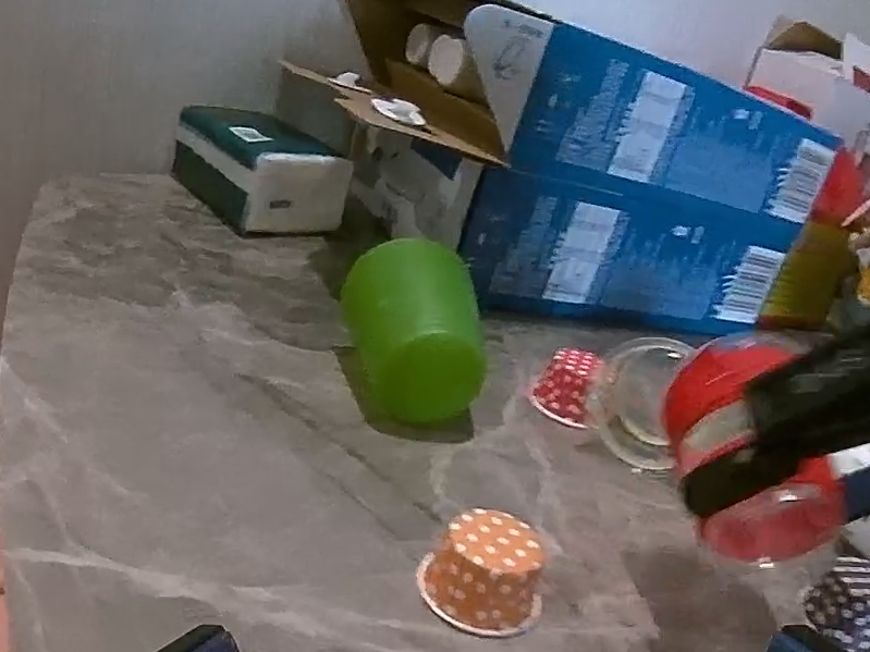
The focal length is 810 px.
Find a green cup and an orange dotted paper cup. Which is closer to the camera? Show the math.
Green cup: at (415, 329), depth ≈ 37.2 cm
Orange dotted paper cup: at (486, 574), depth ≈ 28.4 cm
Compare the depths: 28.4 < 37.2
Closer to the camera: orange dotted paper cup
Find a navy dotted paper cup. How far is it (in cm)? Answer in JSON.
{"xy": [856, 601], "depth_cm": 34.1}
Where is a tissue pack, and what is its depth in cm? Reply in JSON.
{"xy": [262, 171], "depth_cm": 52.0}
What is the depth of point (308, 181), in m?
0.55
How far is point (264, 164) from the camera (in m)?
0.52
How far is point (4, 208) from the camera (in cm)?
56.0
